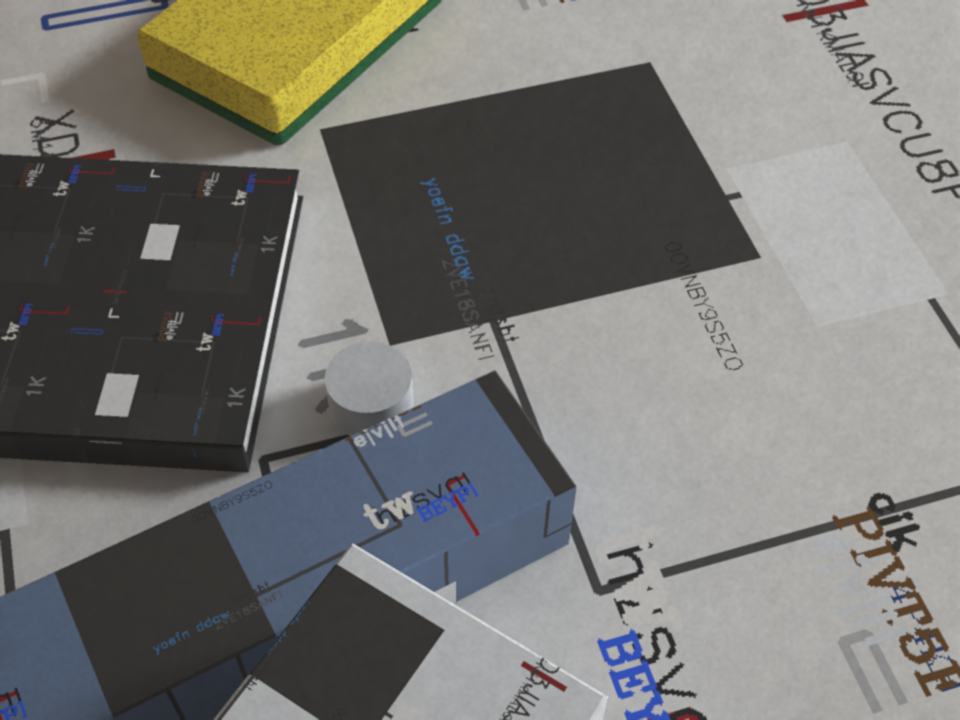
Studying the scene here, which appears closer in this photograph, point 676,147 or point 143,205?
point 143,205

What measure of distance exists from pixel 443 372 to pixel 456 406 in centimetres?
5.4

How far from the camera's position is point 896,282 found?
45.3cm

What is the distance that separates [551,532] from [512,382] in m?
0.067

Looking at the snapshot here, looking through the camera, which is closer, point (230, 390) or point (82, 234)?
point (230, 390)

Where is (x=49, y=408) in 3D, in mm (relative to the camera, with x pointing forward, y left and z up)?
(400, 137, -15)

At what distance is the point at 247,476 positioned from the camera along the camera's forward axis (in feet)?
1.324

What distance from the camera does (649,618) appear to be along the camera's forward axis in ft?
1.233

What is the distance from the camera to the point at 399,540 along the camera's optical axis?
349 mm

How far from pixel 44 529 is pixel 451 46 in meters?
0.259

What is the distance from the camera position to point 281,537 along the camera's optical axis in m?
0.349

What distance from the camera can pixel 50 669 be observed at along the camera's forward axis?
32.7 cm

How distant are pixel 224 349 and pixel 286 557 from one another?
9.5 cm

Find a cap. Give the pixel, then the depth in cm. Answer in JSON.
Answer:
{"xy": [367, 386], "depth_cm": 40.4}

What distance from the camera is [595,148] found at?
1.612 feet

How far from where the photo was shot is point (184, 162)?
485 millimetres

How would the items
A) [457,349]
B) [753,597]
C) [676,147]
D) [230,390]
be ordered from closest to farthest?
[753,597], [230,390], [457,349], [676,147]

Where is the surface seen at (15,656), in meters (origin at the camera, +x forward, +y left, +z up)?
(0.329, 0.122, -0.078)
